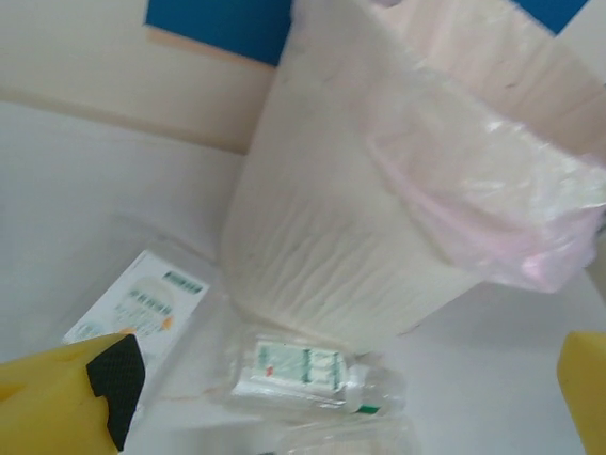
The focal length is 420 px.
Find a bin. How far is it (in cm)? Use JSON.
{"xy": [352, 231], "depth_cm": 25.7}
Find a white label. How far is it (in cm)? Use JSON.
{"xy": [139, 300], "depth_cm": 30.6}
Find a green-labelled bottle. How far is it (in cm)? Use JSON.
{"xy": [304, 370], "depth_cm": 32.2}
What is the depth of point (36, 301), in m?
0.321
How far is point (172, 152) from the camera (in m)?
0.479
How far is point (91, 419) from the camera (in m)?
0.078
